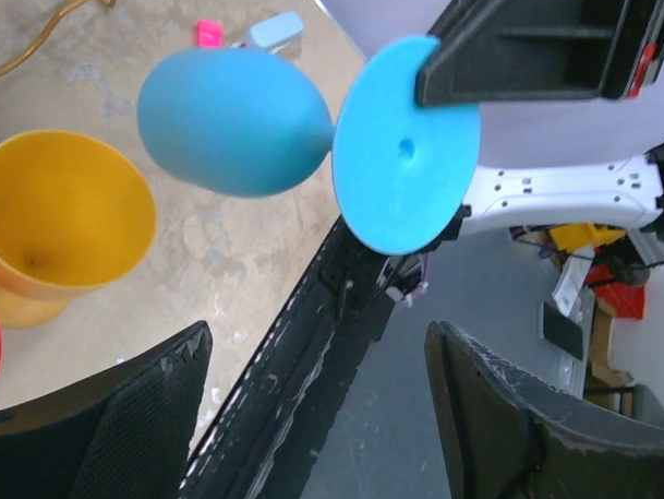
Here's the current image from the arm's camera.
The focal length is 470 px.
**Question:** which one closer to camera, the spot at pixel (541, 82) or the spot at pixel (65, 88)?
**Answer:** the spot at pixel (541, 82)

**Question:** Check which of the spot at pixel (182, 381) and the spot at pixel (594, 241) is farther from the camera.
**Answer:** the spot at pixel (594, 241)

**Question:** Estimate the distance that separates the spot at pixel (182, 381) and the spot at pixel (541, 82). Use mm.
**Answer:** 166 mm

